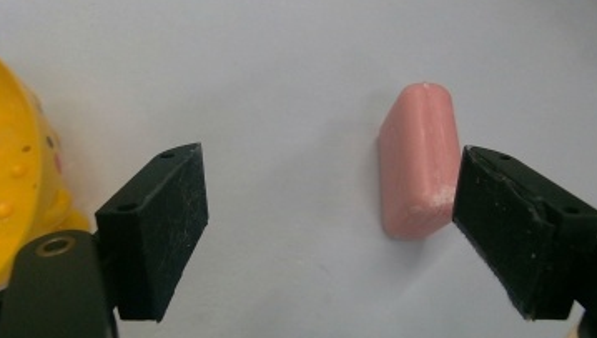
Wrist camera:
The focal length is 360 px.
Could you tell me how far apart the point at (127, 285) and the pink block at pixel (414, 165) really are? Tell me briefly.
Answer:
13.9 centimetres or so.
So how far away from us is the point at (388, 265) in this picture? Tell me briefly.
Answer:
It's about 20.3 centimetres away.
How far does the camera sit from the pink block at pixel (414, 165)? Tell me briefly.
Answer:
Approximately 17.6 centimetres.
i need the depth for the point at (135, 332)
Tell me briefly.
Answer:
17.7 centimetres or so.
